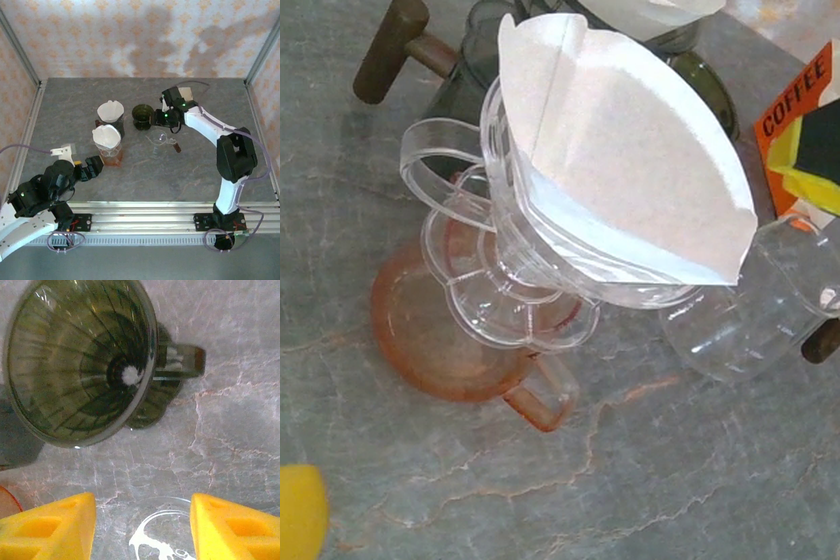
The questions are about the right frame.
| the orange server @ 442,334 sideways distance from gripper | 3.3 inches to the left |
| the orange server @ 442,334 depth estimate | 12.2 inches |
